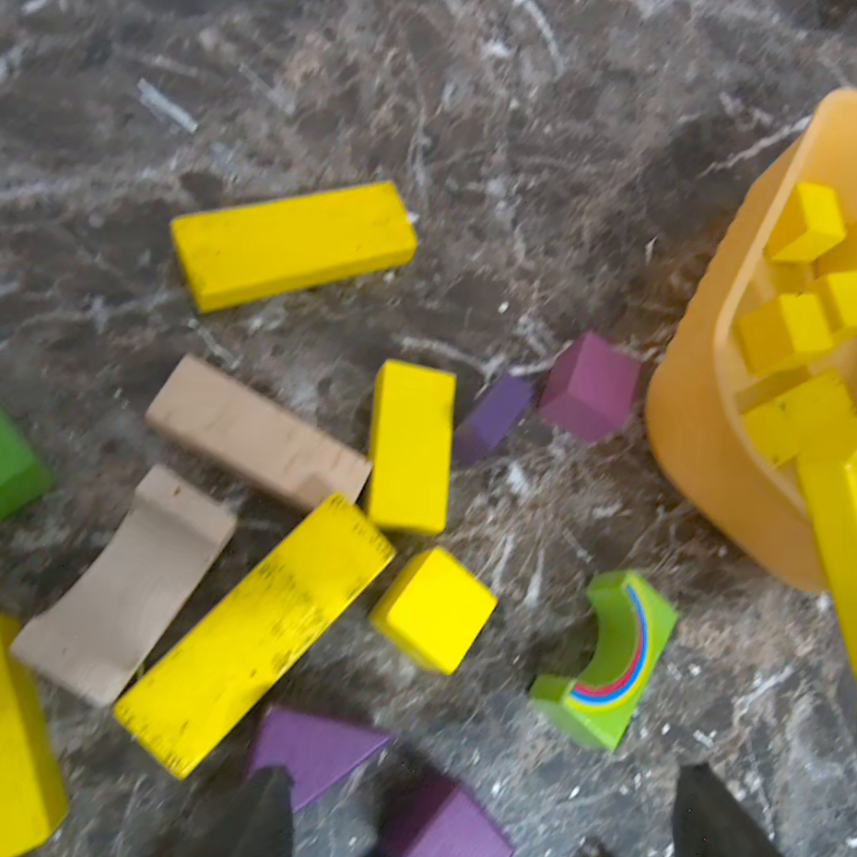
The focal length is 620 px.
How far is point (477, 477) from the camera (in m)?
0.264
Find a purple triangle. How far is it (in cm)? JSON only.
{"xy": [319, 747], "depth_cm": 18.9}
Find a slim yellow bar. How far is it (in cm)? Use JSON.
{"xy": [184, 706], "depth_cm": 18.8}
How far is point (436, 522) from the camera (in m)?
0.237
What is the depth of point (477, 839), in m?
0.202
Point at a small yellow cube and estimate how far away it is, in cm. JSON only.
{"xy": [436, 605], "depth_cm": 21.4}
